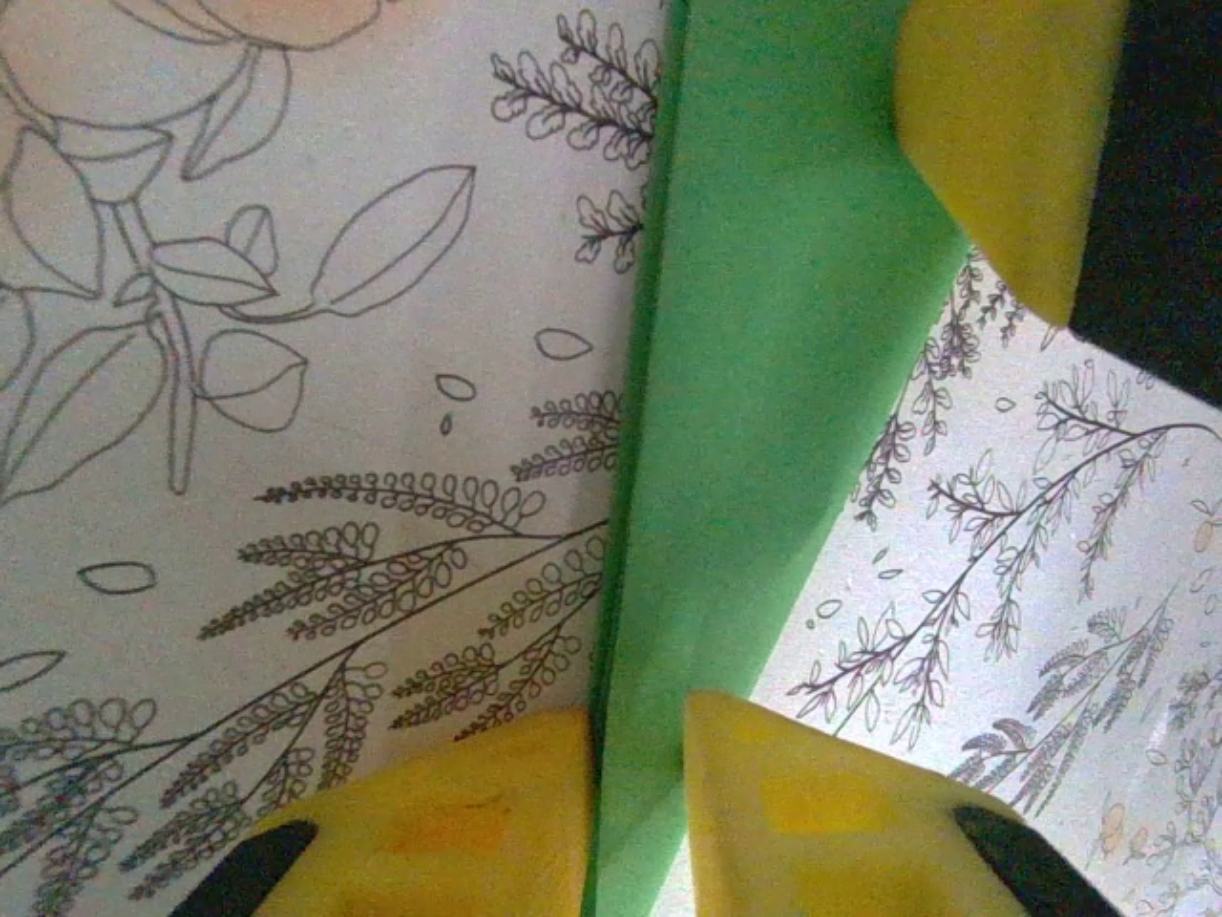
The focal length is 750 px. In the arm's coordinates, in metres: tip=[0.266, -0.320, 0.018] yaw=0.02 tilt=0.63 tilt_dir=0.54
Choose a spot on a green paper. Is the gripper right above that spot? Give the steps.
Green paper: pixel (804, 256)
Spot straight below the gripper: (630, 731)
Error right in the picture: about 0.022 m
Error up in the picture: about 0.059 m
Picture right, in the arm's axes = (cos(yaw), sin(yaw)) = (cos(0.02), sin(0.02)) = (1.000, 0.020)
Picture up, in the arm's axes = (-sin(yaw), cos(yaw)) = (-0.020, 1.000)
Move = error right * picture right + error up * picture up = 0.022 * (1.000, 0.020) + 0.059 * (-0.020, 1.000) = (0.021, 0.059) m
Target = tip + move = (0.266, -0.320) + (0.021, 0.059) = (0.287, -0.261) m
Distance to move = sqrt(0.021^2 + 0.059^2) = 0.063 m
Lined up (within 0.02 m)? 0.063 >= 0.02, so no
